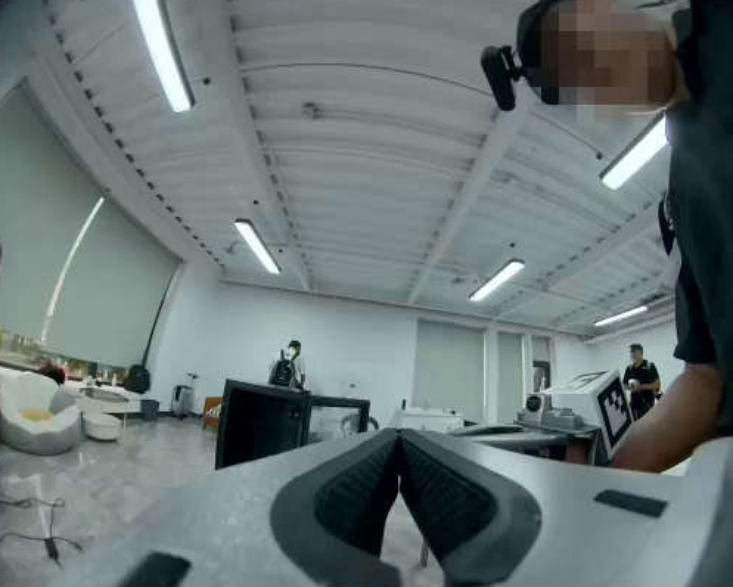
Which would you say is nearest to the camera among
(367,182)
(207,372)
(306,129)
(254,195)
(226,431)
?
(226,431)

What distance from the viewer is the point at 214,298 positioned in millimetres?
4014

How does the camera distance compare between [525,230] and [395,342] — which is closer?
[525,230]

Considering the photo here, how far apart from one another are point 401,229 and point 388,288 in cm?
155.3

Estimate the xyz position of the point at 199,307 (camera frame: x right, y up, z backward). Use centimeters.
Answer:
(-305.9, -17.9, -364.3)

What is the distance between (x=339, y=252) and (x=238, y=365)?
262.6 centimetres

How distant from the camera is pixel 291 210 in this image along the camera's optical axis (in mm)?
2464

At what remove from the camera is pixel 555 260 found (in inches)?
89.92

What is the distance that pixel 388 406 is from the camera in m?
3.36

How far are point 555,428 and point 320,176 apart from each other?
90.58 inches

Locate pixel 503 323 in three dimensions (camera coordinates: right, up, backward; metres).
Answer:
(2.841, -0.579, -4.050)

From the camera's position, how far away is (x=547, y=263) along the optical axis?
2379mm

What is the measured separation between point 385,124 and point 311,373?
3.48 metres

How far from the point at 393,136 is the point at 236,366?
157.35 inches

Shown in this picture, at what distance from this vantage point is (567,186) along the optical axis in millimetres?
1415

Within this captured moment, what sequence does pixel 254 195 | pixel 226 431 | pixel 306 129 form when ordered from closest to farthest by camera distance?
pixel 226 431, pixel 306 129, pixel 254 195

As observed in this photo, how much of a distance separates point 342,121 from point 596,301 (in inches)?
186.28

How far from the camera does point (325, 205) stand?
2.35 meters

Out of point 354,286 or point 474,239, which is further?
point 354,286

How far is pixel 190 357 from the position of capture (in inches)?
133.49

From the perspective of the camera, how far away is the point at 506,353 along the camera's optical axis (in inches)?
150.98

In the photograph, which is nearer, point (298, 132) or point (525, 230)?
point (298, 132)

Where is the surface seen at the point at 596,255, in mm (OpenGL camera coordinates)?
(2664, 547, -1826)
